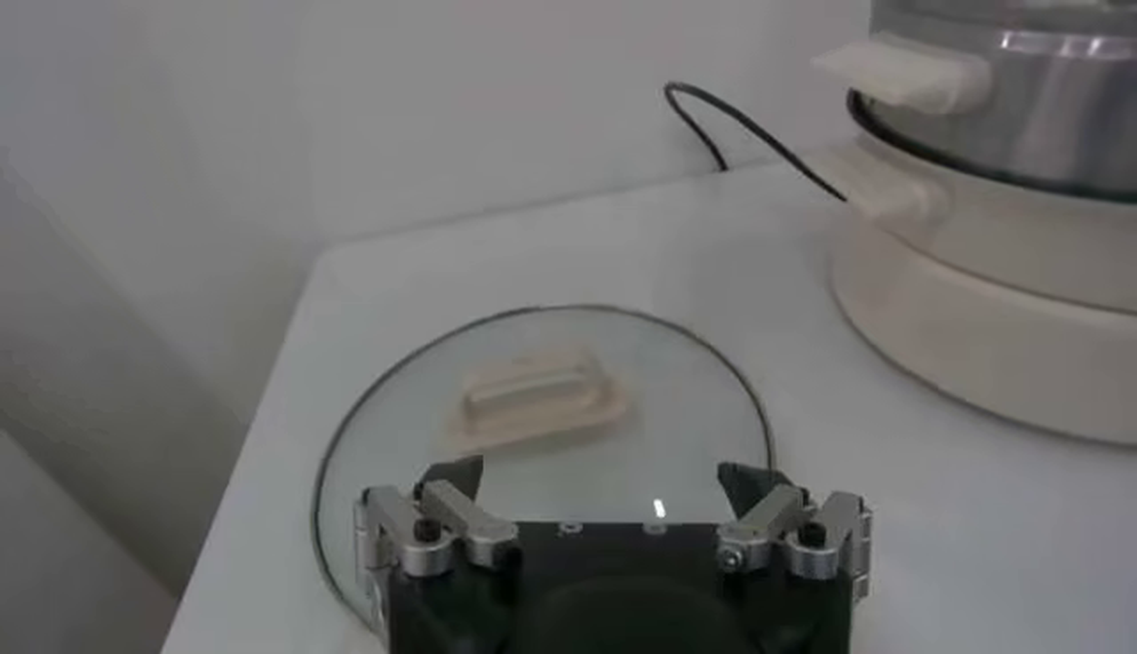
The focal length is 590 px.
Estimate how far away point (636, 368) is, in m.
0.41
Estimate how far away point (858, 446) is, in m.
0.34
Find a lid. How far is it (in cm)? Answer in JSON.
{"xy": [601, 407], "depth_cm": 34.3}
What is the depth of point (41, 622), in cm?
51.0
